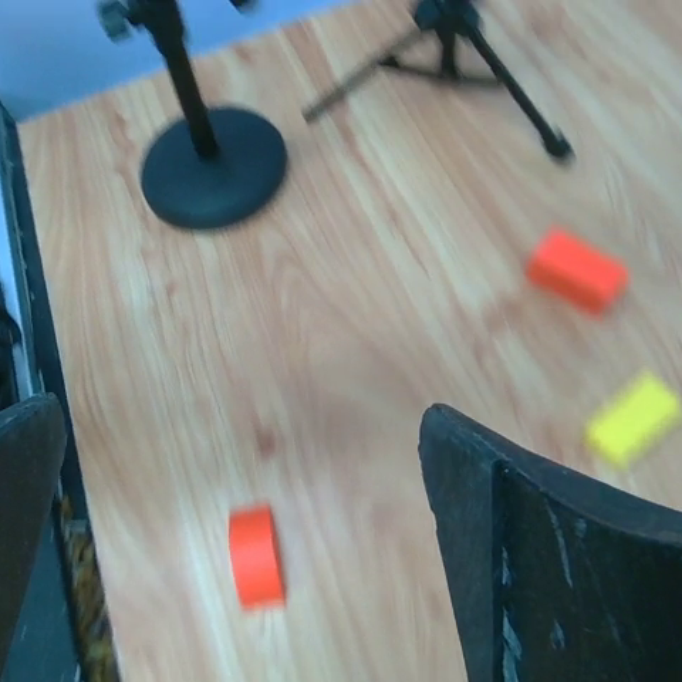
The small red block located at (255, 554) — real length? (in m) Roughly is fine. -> About 0.05 m
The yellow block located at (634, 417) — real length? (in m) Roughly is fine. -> About 0.05 m
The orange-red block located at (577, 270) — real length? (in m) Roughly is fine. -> About 0.05 m
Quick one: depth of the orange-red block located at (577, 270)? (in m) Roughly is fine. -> About 0.36 m
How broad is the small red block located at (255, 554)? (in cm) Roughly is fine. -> About 3 cm
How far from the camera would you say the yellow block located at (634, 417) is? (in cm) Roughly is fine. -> About 33 cm
